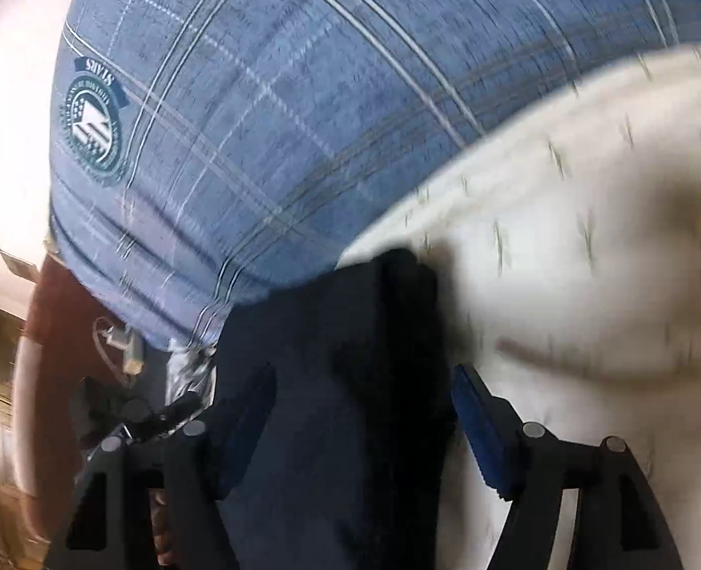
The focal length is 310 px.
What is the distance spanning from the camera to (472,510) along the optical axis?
114 mm

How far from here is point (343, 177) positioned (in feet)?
0.68

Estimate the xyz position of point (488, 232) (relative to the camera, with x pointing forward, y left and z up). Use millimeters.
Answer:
(153, -75, 28)

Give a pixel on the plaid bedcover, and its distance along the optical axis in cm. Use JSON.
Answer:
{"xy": [290, 107], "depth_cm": 17.6}

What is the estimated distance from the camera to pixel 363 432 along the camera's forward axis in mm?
123

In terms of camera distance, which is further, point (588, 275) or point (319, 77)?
point (319, 77)

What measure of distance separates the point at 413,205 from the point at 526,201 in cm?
8.1

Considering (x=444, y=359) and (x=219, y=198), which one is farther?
(x=219, y=198)

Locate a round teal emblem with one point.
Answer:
(96, 132)

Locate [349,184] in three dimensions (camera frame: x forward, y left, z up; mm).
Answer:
(210, 1, 71)

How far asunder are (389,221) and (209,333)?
38.2cm

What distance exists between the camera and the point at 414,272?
15.9 centimetres

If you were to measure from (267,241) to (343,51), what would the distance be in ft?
0.59

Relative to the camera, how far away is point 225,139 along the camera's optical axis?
0.669 ft

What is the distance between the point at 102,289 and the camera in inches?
18.97

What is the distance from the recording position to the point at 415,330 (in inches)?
5.97

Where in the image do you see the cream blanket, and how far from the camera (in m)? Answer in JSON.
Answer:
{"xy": [592, 258], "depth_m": 0.105}

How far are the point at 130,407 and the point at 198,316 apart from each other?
42.0cm

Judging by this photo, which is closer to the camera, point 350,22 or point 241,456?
point 241,456

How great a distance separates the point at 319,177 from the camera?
0.21 m
